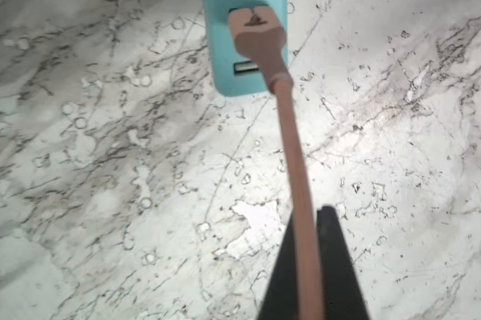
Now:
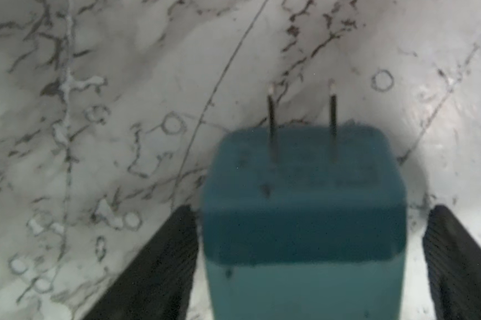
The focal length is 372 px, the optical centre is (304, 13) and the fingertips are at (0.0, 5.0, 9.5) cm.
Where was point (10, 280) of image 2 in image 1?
[60, 119]
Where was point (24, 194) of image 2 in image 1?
[82, 60]
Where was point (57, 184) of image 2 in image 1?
[104, 55]
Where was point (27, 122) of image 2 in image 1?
[93, 16]
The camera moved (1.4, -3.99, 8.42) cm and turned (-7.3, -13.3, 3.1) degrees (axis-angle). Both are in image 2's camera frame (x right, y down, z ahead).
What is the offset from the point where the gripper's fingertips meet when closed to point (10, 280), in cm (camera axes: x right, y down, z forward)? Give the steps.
Same point in image 1: (60, 119)
Lens distortion: small
Without the rotation = (60, 119) rotated by (7.3, 13.3, -3.1) degrees = (177, 70)
Parallax in y = 70 - 280 = -210 px
Pixels from centre = 70 - 13 = 57 px
Depth = (focal length * move down - pixels from centre * move ahead) / parallax = (372 * (-3.99) - 57 * 8.42) / (-210) = (-1484.28 - 479.94) / (-210) = -1964.22 / (-210) = 9.4 cm
Right of the camera ~ -7.5 cm
Down from the camera ~ 6.3 cm
Offset = (right, down, depth) - fingertips = (-7.5, 6.3, 9.4) - (0.0, 5.0, 9.5) = (-7.5, 1.3, -0.1) cm
If I closed now, would that point be between the fingertips? no
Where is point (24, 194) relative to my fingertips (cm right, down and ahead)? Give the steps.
Same point in image 1: (82, 60)
Lens distortion: small
Without the rotation = (82, 60) rotated by (7.3, 13.3, -3.1) degrees = (189, 18)
Parallax in y = 18 - 194 = -176 px
Pixels from centre = 18 - 13 = 5 px
Depth = (focal length * move down - pixels from centre * move ahead) / parallax = (372 * (-3.99) - 5 * 8.42) / (-176) = (-1484.28 - 42.1) / (-176) = -1526.38 / (-176) = 8.7 cm
Right of the camera ~ -6.5 cm
Down from the camera ~ 3.9 cm
Offset = (right, down, depth) - fingertips = (-6.5, 3.9, 8.7) - (0.0, 5.0, 9.5) = (-6.5, -1.1, -0.8) cm
If I closed now, would that point be between the fingertips? no
